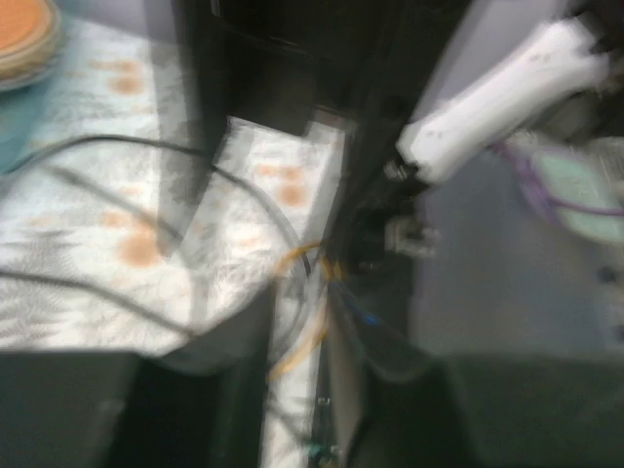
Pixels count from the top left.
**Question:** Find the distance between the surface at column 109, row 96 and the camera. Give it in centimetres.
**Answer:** ~55.7 cm

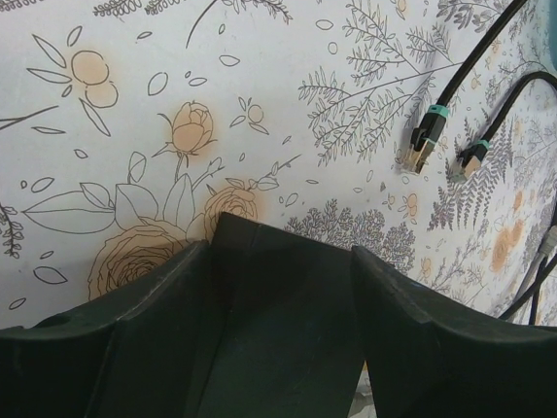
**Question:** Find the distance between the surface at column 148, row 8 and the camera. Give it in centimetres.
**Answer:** ~12.3 cm

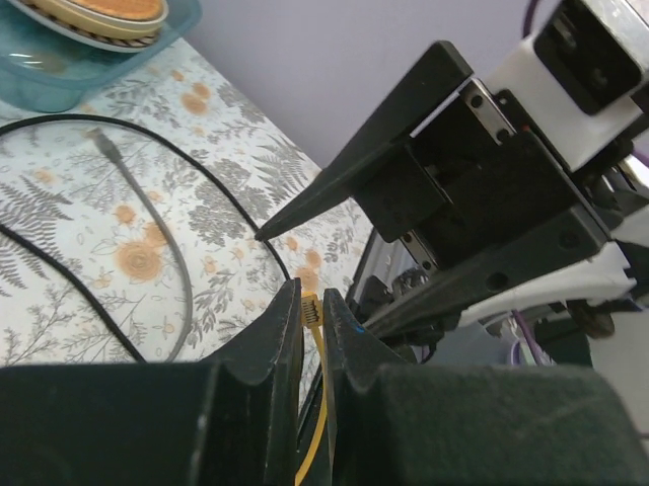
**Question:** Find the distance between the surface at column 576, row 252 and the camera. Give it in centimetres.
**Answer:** ~16.0 cm

